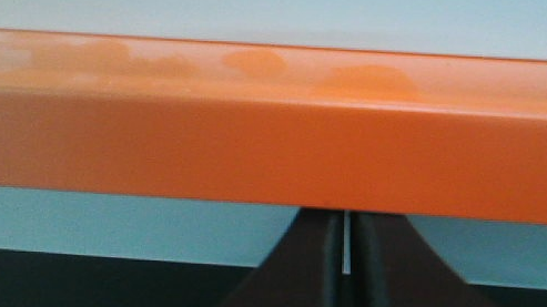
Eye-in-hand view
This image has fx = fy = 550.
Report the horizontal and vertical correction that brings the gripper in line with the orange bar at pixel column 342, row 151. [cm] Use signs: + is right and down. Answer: [+0.0, -2.5]
